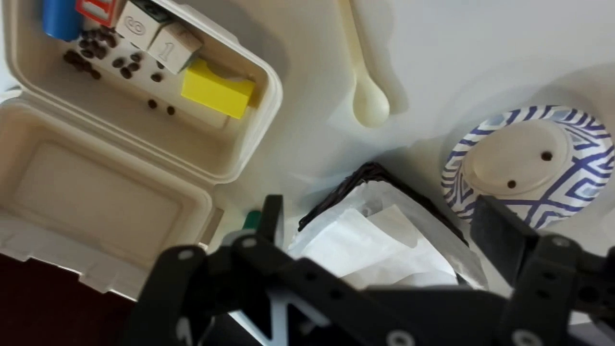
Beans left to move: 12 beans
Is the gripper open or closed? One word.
Open
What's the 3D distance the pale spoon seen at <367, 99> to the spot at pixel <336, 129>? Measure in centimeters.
4.9 cm
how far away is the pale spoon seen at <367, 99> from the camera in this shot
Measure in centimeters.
34.8 cm
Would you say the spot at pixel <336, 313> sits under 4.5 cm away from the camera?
No
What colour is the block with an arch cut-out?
Bright yellow
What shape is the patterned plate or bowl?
The patterned plate or bowl is round.
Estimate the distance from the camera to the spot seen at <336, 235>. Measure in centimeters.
33.4 cm
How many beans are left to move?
There are 12 beans left to move.
